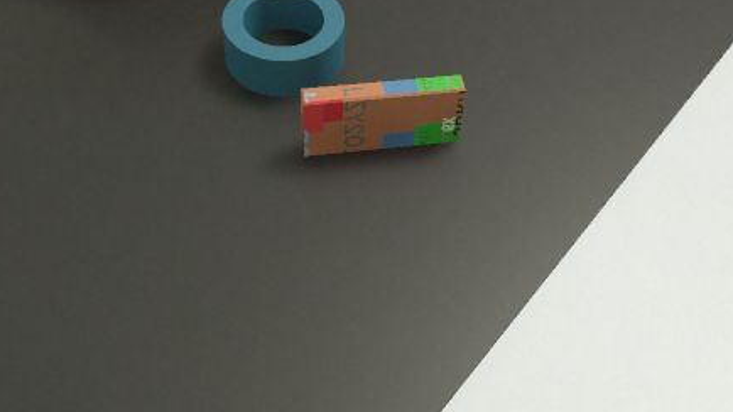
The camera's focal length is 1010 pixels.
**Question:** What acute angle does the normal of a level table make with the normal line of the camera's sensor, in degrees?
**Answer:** Approx. 39 degrees.

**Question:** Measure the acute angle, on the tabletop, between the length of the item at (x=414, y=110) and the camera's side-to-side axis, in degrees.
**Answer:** Approx. 9 degrees.

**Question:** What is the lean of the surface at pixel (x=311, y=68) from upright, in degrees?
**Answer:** Approx. 0 degrees.

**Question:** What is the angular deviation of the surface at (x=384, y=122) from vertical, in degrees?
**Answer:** Approx. 0 degrees.

